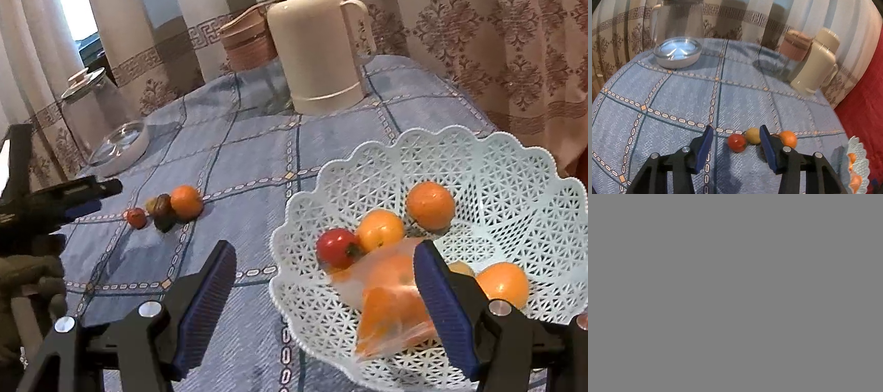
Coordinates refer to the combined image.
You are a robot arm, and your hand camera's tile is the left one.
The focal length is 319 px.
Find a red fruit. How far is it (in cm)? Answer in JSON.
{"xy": [337, 247], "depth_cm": 21.5}
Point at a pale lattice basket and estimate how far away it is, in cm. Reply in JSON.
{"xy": [507, 168], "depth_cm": 22.8}
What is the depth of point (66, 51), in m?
0.585
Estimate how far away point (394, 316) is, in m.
0.152
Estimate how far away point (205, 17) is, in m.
0.565
